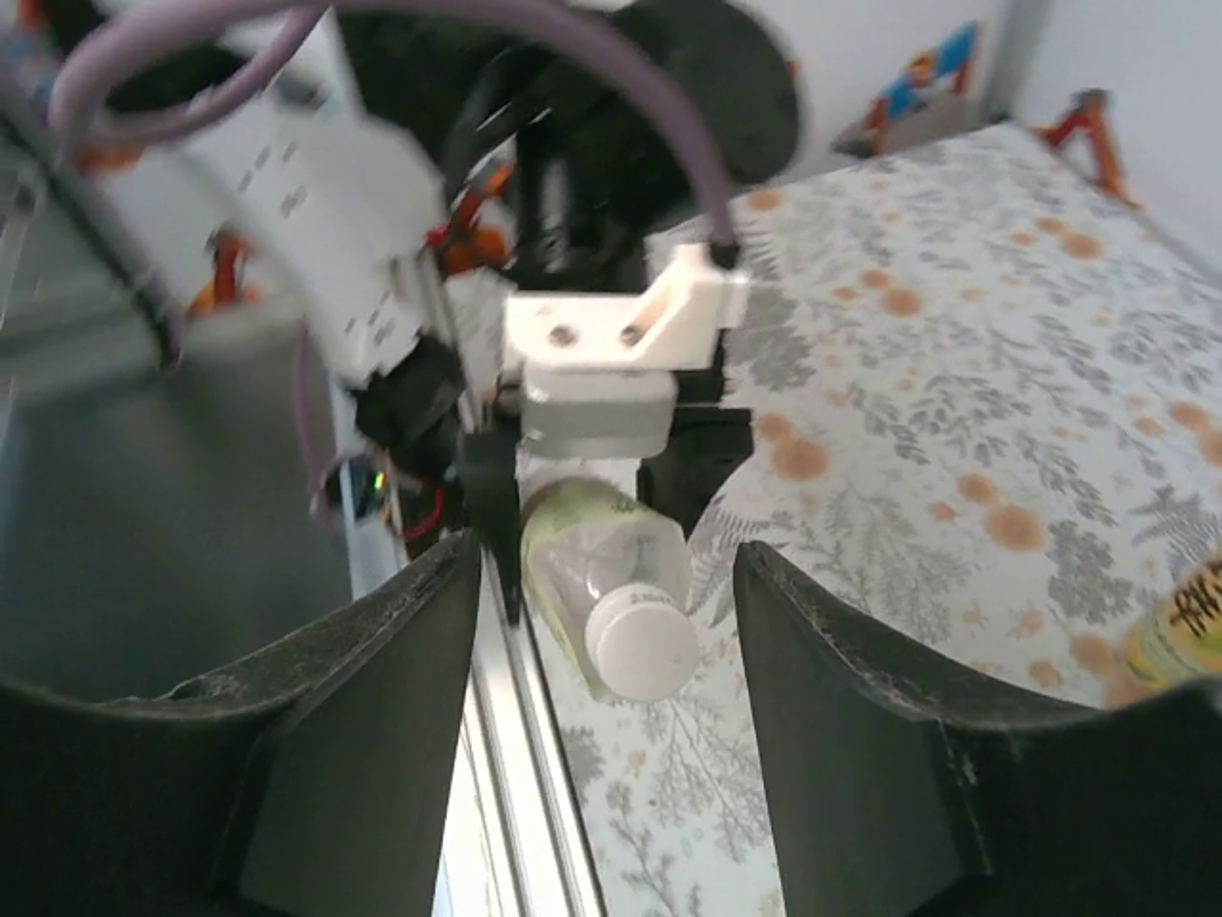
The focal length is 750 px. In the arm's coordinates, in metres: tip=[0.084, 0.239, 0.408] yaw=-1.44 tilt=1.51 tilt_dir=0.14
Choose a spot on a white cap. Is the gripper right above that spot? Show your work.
White cap: at (642, 644)
Going straight down, the gripper lands at: (633, 687)
Offset right in the image ~ 0.002 m
Offset up in the image ~ 0.009 m
Image right, in the arm's axes = (cos(yaw), sin(yaw)) = (cos(-1.44), sin(-1.44)) = (0.130, -0.991)
Image up, in the arm's axes = (-sin(yaw), cos(yaw)) = (0.991, 0.130)
Move = offset right * image right + offset up * image up = 0.002 * (0.130, -0.991) + 0.009 * (0.991, 0.130) = (0.009, -0.001) m
New position = tip + move = (0.084, 0.239) + (0.009, -0.001) = (0.093, 0.238) m
Length of the move = sqrt(0.009**2 + (-0.001)**2) = 0.009 m
Lined up (within 0.02 m)? 0.009 < 0.02, so yes
